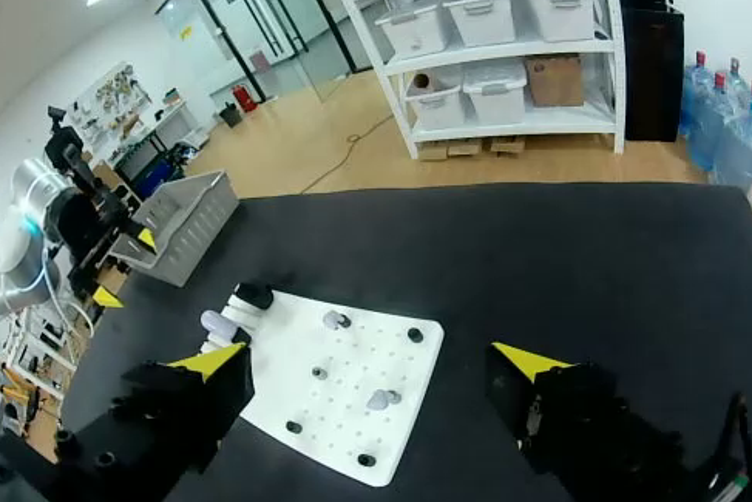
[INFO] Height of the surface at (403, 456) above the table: 0.0 centimetres
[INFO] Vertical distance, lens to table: 27.3 centimetres
